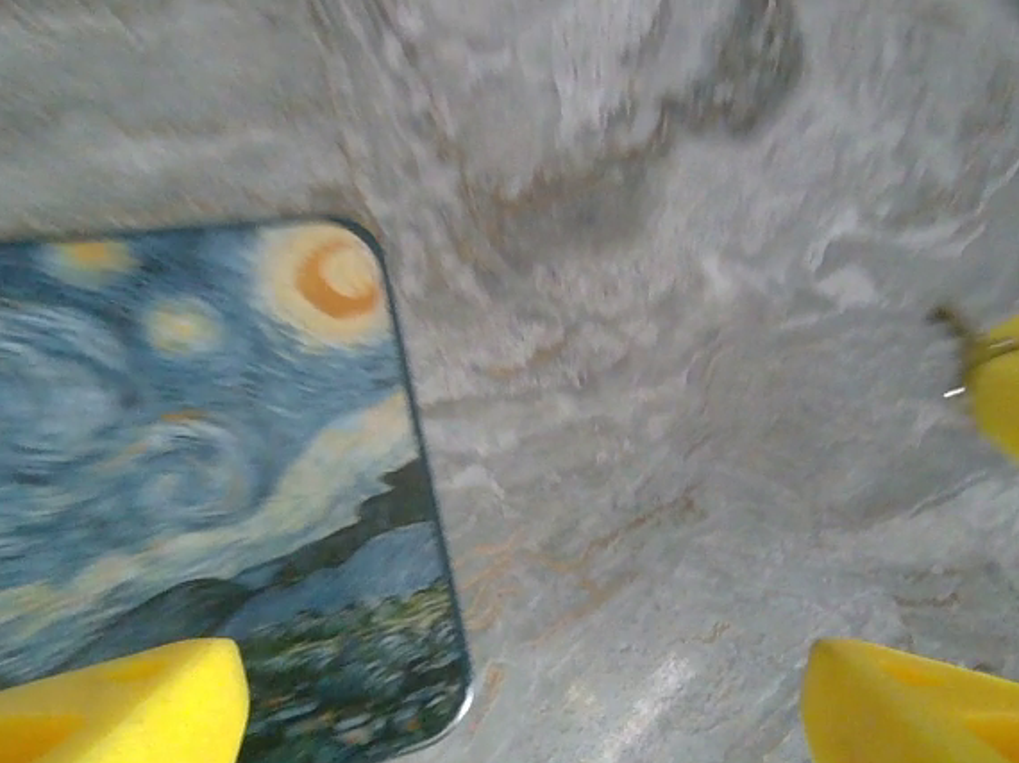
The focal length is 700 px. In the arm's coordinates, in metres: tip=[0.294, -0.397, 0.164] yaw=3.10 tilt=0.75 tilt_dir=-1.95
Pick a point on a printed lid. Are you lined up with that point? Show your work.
Printed lid: pixel (165, 486)
Spot straight below the gripper: (430, 643)
Error right in the image ≈ -0.059 m
Error up in the image ≈ 0.034 m
Image right, in the arm's axes = (cos(yaw), sin(yaw)) = (cos(3.10), sin(3.10)) = (-0.999, 0.042)
Image up, in the arm's axes = (-sin(yaw), cos(yaw)) = (-0.042, -0.999)
Move = error right × image right + error up × image up = -0.059 × (-0.999, 0.042) + 0.034 × (-0.042, -0.999) = (0.058, -0.036) m
New position = tip + move = (0.294, -0.397) + (0.058, -0.036) = (0.352, -0.433) m
Length of the move = √(0.058² + (-0.036)²) = 0.068 m
Lined up (within 0.02 m)? 0.068 ≥ 0.02, so no
